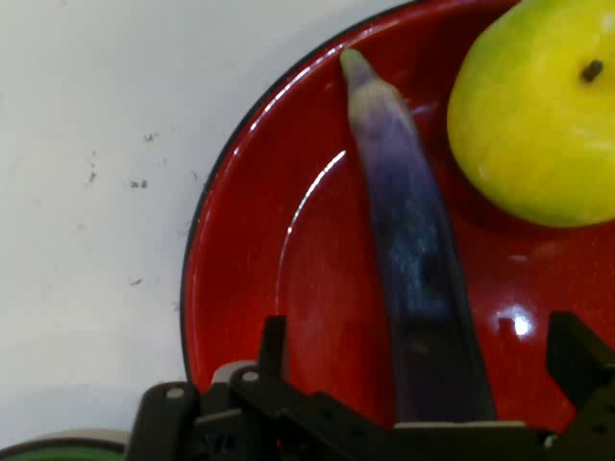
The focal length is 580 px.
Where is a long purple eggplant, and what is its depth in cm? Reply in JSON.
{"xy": [412, 241], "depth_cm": 22.2}
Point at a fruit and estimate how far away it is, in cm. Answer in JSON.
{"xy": [537, 116], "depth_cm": 19.0}
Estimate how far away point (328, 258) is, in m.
0.264
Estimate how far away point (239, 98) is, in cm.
29.2
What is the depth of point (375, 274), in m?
0.260
